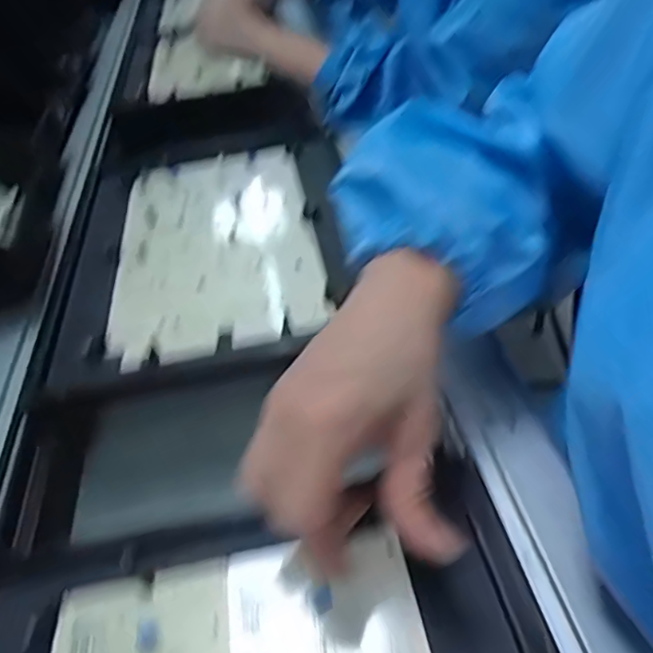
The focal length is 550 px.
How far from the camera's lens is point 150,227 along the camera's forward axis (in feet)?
1.712

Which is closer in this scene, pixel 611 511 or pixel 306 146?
pixel 611 511

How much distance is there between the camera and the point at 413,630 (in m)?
0.257

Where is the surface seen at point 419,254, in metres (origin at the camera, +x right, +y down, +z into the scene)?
(0.045, -0.035, 0.266)

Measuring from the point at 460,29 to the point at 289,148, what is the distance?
20.8 centimetres

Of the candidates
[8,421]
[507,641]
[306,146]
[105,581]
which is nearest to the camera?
[507,641]

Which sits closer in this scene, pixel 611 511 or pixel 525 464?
pixel 611 511

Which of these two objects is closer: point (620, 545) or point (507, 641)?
point (620, 545)

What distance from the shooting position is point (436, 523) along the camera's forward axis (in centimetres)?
23.6

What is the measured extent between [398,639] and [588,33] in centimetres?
30.2

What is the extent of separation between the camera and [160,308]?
431 mm

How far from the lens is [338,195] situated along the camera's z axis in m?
0.304

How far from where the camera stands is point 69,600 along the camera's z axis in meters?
0.278

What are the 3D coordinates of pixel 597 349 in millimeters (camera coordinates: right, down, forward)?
(98, 8, 201)

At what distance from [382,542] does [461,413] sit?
3.45 inches

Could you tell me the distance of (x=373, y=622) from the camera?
10.23 inches

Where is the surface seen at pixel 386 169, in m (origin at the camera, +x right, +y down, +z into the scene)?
(0.032, -0.082, 0.289)

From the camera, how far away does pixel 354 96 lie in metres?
0.590

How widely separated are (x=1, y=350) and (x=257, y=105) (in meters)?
0.518

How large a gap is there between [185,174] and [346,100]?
190mm

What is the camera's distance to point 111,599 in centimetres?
27.8

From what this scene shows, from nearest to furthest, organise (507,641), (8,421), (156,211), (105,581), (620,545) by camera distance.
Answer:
(620,545)
(507,641)
(105,581)
(8,421)
(156,211)
